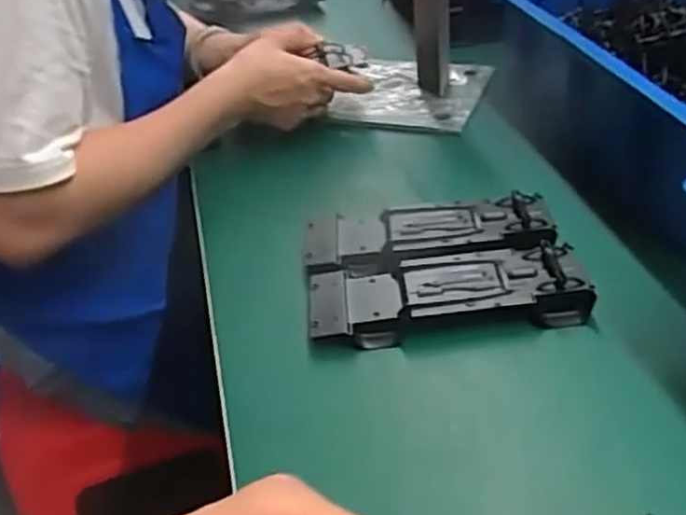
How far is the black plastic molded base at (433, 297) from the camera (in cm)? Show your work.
Endpoints: (307, 318), (593, 285)
Real size ≈ 20.3 cm
Size in the image = √((593 − 307)² + (318 − 285)²) = 288 px
Focal length ≈ 710 px
Distance = focal length × real size / size in the image = 710 × 20.3 / 288 = 50.0 cm
